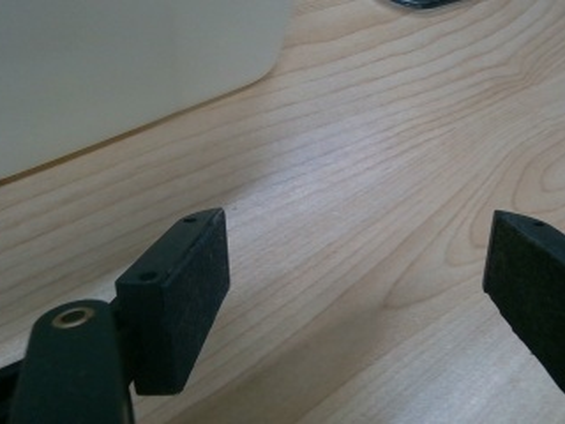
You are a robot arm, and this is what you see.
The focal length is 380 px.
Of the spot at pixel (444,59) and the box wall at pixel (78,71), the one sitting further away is the spot at pixel (444,59).
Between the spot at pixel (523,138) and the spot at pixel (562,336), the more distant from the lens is the spot at pixel (523,138).
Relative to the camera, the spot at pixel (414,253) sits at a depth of fourteen centimetres.
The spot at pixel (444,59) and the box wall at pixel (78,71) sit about sixteen centimetres from each other.
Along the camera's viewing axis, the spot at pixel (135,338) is seven centimetres out.
